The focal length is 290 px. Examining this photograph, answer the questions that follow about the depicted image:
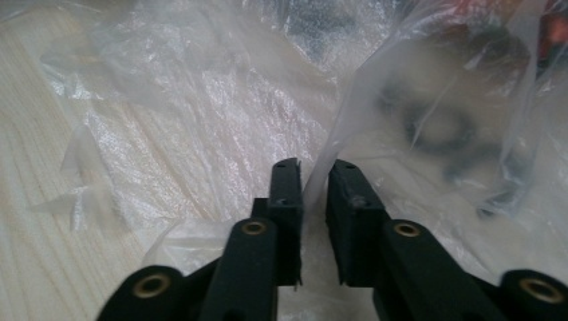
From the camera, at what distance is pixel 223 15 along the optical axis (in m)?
0.14

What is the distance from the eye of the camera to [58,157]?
0.420 ft

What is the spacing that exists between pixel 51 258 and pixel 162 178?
2.12 inches

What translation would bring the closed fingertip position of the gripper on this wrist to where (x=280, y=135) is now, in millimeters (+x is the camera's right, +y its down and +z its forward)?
(-10, -16, 4)

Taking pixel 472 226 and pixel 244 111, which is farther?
pixel 244 111

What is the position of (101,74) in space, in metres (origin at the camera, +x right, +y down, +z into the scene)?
(-0.090, -0.043, 0.143)

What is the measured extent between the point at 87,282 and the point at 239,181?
70 mm

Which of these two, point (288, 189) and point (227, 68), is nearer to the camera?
point (288, 189)

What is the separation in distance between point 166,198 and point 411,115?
0.11 m

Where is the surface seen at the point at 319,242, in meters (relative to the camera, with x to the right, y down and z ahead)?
(0.012, 0.027, 0.095)

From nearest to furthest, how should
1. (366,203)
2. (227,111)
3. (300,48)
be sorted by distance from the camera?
(366,203), (227,111), (300,48)

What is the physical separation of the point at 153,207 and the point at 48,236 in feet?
0.14

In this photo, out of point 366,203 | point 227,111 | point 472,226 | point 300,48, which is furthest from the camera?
point 300,48

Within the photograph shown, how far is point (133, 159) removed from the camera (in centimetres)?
12.4

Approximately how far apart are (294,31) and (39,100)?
128 millimetres

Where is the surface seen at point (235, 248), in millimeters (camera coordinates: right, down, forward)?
(-10, 19, 63)

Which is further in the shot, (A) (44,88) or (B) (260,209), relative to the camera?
(A) (44,88)

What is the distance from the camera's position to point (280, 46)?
0.14 m

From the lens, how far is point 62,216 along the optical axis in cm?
11.8

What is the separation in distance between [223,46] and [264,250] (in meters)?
0.11

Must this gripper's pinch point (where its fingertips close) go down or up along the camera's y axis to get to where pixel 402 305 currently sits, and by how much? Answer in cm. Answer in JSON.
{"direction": "down", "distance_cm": 2.3}

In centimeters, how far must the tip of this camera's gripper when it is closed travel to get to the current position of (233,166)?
2.8

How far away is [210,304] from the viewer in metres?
0.05

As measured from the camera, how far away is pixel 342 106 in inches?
4.94

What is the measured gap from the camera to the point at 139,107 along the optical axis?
0.13 meters

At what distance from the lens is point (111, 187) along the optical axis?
120mm

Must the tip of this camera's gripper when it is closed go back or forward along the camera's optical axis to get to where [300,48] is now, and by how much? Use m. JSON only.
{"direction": "forward", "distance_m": 0.029}
